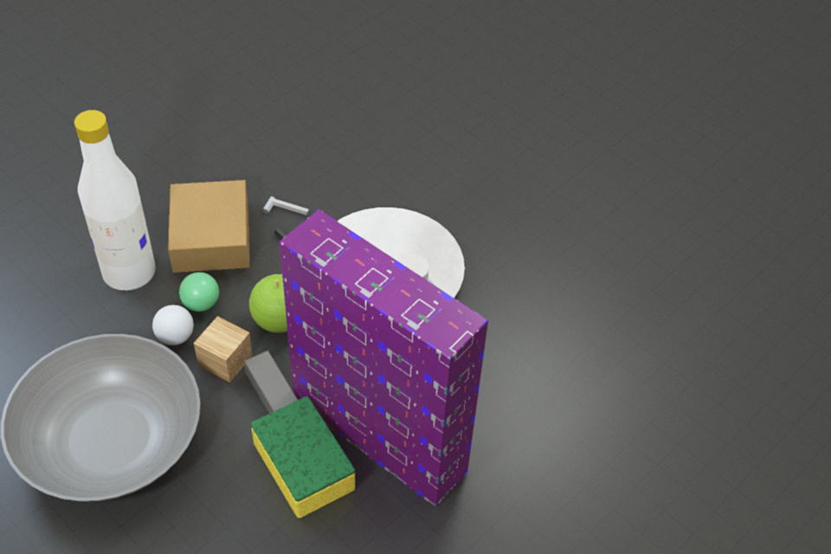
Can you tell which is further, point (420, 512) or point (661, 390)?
point (661, 390)

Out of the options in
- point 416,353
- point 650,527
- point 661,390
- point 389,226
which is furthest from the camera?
point 389,226

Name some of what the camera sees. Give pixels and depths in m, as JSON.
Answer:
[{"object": "box", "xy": [209, 226], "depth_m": 1.288}, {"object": "bottle", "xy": [112, 208], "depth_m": 1.175}]

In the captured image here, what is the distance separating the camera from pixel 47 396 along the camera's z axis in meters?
1.162

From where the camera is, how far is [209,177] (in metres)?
1.392

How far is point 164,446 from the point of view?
1144 mm

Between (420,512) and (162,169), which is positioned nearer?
(420,512)

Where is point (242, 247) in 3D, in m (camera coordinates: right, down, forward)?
(-0.193, -0.033, 1.275)

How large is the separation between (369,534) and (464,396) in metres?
0.194

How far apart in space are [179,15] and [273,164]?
324 mm

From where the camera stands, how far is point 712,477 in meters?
1.152

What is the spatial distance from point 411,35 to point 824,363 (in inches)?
27.70

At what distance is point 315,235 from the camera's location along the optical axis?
1.000m

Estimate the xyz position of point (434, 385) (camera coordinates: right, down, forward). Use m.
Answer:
(0.017, 0.092, 0.967)

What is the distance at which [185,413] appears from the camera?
115.0 cm

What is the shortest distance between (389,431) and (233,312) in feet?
0.898

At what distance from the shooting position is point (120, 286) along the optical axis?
1.274m

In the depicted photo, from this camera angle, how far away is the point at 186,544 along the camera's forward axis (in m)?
1.088
